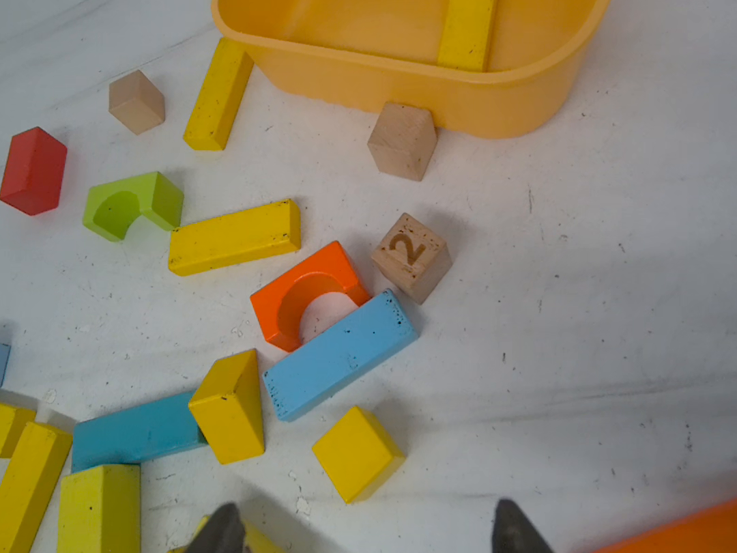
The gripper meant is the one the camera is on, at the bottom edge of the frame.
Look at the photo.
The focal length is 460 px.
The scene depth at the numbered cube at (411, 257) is 241 millimeters.
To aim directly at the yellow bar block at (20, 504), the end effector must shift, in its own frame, down.
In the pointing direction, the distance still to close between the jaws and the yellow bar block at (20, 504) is 125 millimeters.
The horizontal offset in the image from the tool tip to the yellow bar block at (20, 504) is 210 millimeters left.
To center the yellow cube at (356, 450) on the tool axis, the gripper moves 4 millimeters left and 81 millimeters down.
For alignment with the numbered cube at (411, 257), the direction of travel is right.
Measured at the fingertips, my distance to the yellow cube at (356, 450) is 124 millimeters.
